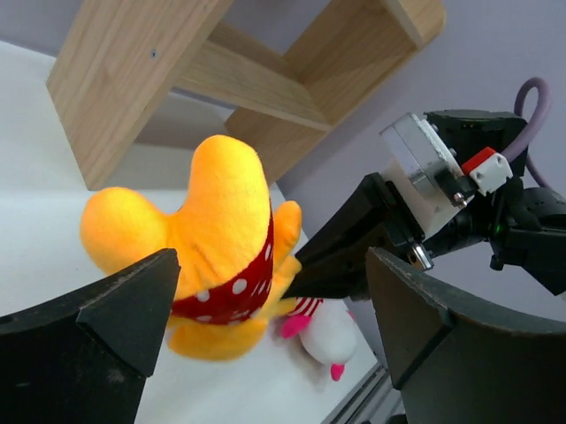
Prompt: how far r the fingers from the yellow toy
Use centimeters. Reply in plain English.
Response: Measured at the fingertips, my distance to the yellow toy is 2.5 centimeters.

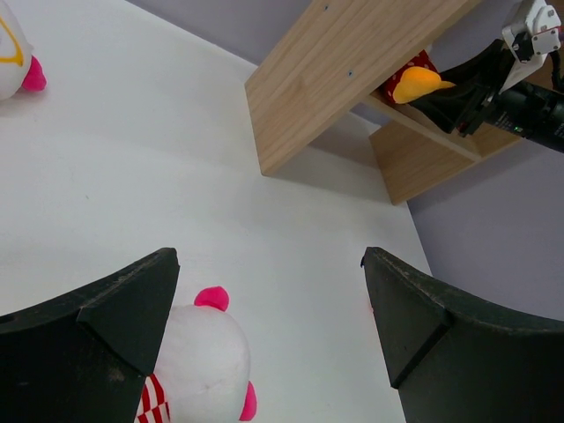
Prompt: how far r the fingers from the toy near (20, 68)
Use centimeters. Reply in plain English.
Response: Measured at the fingertips, my distance to the toy near (20, 68) is 35.3 centimeters.

